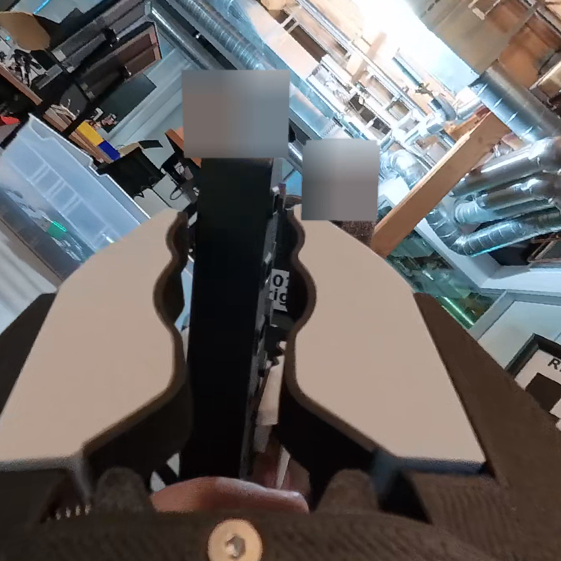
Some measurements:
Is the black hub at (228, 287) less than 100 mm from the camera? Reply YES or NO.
NO
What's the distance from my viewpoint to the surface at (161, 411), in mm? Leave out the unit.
71
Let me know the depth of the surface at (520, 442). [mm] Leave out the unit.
71
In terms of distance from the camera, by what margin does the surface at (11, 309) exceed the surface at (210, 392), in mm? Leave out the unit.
175
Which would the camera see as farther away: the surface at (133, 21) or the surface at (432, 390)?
surface at (133, 21)
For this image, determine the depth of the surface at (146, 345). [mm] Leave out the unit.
80
